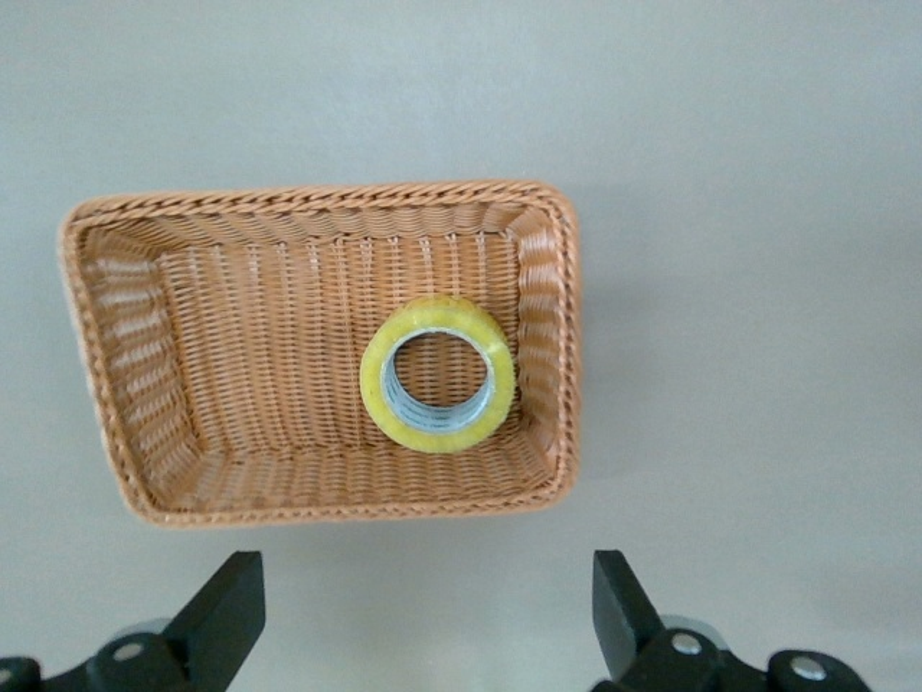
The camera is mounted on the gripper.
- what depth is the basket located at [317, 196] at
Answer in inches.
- 14.1in
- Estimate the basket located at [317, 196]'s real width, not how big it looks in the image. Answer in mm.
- 239mm
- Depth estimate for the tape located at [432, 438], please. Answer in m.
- 0.411m
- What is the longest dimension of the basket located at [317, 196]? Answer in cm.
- 34.3cm
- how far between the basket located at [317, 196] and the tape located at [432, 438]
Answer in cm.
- 18.6cm
